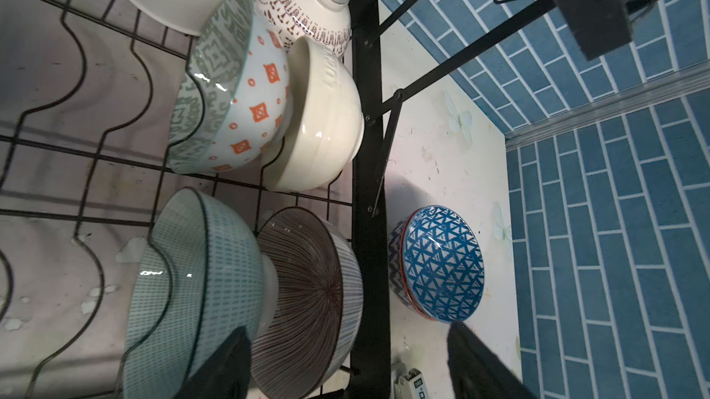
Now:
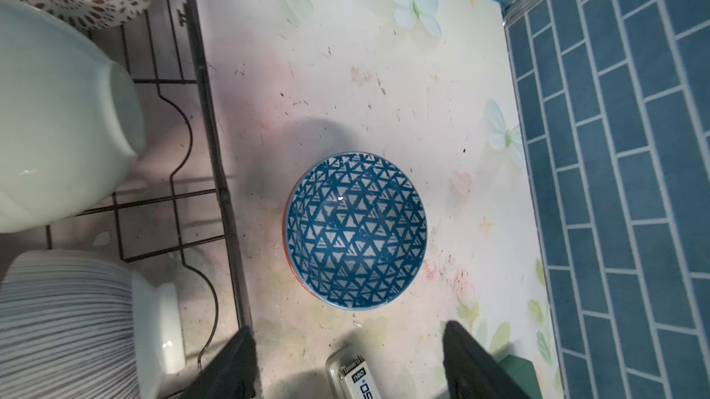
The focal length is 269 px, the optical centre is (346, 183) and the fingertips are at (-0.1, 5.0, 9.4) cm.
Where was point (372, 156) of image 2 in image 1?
[455, 214]
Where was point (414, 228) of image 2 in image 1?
[473, 274]
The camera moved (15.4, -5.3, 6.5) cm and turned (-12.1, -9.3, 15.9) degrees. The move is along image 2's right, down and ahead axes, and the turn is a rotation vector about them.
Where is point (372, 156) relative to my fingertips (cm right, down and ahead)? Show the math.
In image 1: (455, 214)
Lens distortion: small
Without the rotation = (455, 214) rotated by (12.1, 9.3, -15.9) degrees = (508, 117)
Disparity in x = 508 - 372 = 136 px
Pixels from centre = 508 - 346 = 162 px
Depth = (focal length × move right - pixels from centre × move ahead) / disparity = (269 × 15.4 - 162 × 6.5) / 136 = (4142.6 - 1053) / 136 = 3089.6 / 136 = 22.7 cm
Right of the camera ≈ 2.2 cm
Down from the camera ≈ -2.1 cm
Offset = (right, down, depth) - fingertips = (2.2, -2.1, 22.7) - (-0.1, 5.0, 9.4) = (2.3, -7.1, 13.3) cm
Between the fingers? no
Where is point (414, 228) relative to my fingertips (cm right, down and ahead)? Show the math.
In image 1: (473, 274)
Lens distortion: small
Without the rotation = (473, 274) rotated by (12.1, 9.3, -15.9) degrees = (539, 174)
Disparity in x = 539 - 414 = 125 px
Pixels from centre = 539 - 346 = 193 px
Depth = (focal length × move right - pixels from centre × move ahead) / disparity = (269 × 15.4 - 193 × 6.5) / 125 = (4142.6 - 1254.5) / 125 = 2888.1 / 125 = 23.1 cm
Right of the camera ≈ 5.9 cm
Down from the camera ≈ 3.6 cm
Offset = (right, down, depth) - fingertips = (5.9, 3.6, 23.1) - (-0.1, 5.0, 9.4) = (6.0, -1.4, 13.7) cm
Between the fingers? no
